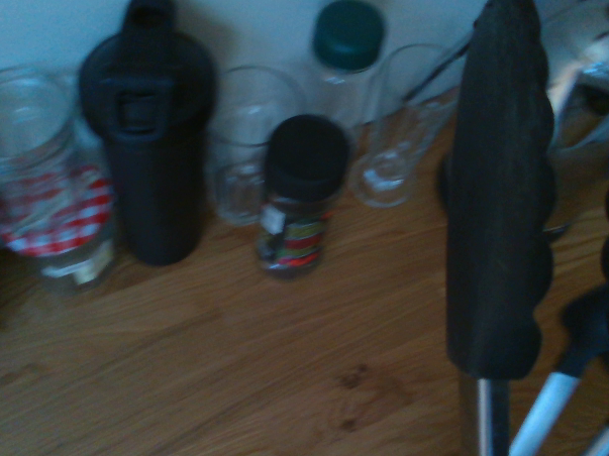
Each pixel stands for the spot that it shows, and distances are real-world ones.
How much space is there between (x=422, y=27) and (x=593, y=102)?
17.8cm

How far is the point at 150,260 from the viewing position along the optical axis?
1.744 feet

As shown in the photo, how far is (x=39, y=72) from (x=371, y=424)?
0.36 meters

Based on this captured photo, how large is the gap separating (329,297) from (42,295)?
24.1 centimetres

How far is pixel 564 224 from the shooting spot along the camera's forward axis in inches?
22.79

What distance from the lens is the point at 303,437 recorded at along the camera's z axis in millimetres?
483

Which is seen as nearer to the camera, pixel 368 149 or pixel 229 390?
pixel 229 390

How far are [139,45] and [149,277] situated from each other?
8.61 inches

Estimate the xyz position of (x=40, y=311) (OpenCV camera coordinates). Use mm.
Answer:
(-216, 68, 510)

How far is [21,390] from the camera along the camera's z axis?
47.8cm

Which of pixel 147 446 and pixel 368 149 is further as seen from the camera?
pixel 368 149

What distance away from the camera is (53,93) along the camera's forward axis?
421mm

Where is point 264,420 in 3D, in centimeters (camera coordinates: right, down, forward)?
(-3.2, 15.1, 48.6)

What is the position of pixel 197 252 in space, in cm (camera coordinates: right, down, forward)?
(-9.6, 2.2, 55.1)

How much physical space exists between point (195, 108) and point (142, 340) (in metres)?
0.21

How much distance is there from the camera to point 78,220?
460mm

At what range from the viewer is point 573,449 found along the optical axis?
1.681 ft

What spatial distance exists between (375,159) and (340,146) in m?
0.14

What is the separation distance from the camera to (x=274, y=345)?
516mm

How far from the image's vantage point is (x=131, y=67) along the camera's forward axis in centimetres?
37.5

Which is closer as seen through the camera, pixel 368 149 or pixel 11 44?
pixel 11 44
